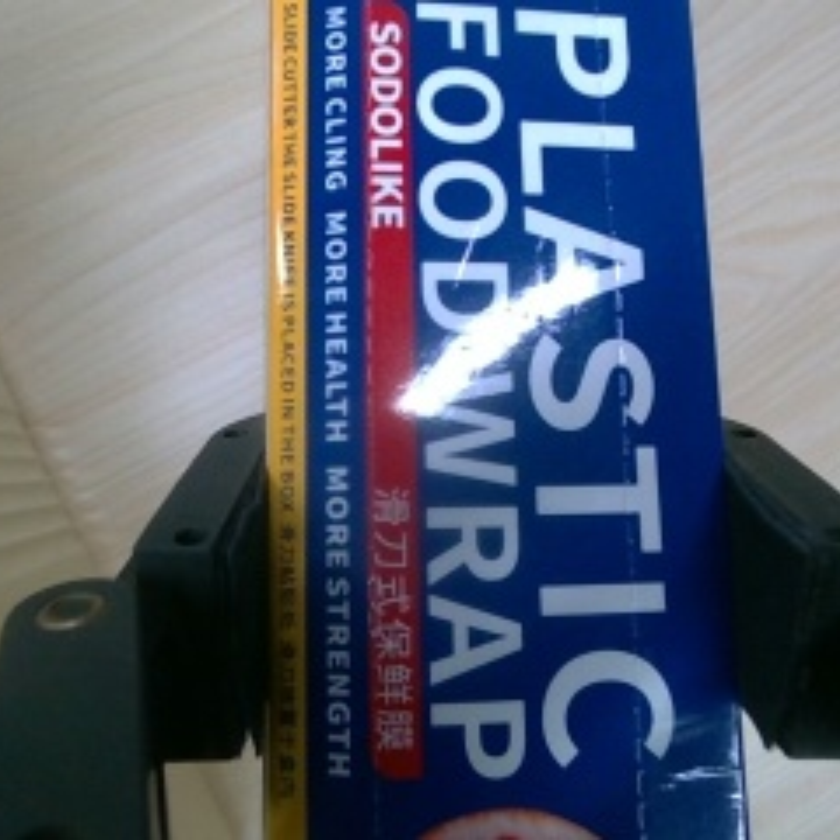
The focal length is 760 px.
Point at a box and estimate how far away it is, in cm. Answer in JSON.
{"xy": [505, 684], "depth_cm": 8.1}
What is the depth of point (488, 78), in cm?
9.2
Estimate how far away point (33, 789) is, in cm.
4.8
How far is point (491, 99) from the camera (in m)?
0.091
